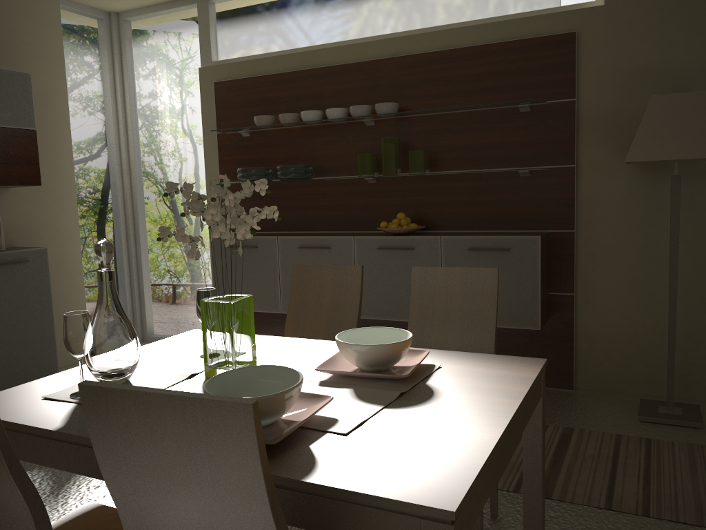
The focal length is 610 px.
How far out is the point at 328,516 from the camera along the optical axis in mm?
1149

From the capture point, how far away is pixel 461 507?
106 cm

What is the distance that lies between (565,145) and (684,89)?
0.71 meters

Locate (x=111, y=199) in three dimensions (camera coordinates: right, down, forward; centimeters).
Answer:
(-218, -59, 552)

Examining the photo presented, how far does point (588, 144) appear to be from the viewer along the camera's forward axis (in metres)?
3.80

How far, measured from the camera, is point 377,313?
4152 mm

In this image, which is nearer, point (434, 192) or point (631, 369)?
point (631, 369)

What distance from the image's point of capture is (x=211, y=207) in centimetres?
166

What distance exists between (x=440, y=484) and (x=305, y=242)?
3.29 metres

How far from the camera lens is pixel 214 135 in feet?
16.5

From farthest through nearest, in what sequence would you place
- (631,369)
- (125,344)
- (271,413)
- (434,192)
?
(434,192), (631,369), (125,344), (271,413)

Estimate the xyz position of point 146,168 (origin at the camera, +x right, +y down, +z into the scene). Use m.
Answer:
(-1.88, -0.87, 5.56)

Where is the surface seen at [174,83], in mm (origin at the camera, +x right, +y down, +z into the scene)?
(-1546, -1570, 5303)

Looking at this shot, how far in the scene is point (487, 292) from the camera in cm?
241

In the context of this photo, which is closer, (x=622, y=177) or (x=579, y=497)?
(x=579, y=497)

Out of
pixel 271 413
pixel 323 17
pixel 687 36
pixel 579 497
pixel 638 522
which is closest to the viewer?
pixel 271 413

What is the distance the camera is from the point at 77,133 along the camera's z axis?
17.0 ft

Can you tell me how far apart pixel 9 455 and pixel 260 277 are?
11.2 feet

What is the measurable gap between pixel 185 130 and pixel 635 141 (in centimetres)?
365

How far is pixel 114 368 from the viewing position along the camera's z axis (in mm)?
1747

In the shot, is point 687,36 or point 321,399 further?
point 687,36

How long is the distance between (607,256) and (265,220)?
2532mm

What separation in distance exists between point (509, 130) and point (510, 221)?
1.92ft
